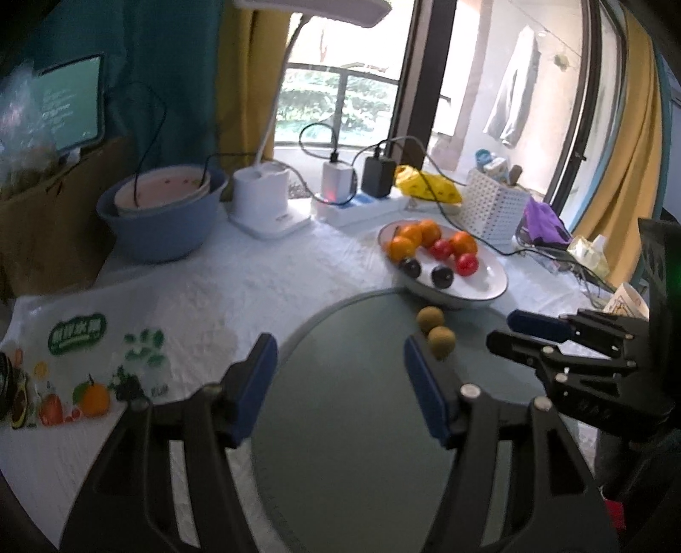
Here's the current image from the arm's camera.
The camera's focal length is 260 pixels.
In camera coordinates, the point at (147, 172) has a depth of 256 mm.
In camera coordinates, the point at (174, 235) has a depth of 232 mm.
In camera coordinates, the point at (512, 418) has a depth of 61 mm.
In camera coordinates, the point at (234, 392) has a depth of 75 mm.
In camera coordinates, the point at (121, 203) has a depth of 213 mm.
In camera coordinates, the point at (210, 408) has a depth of 67 mm.
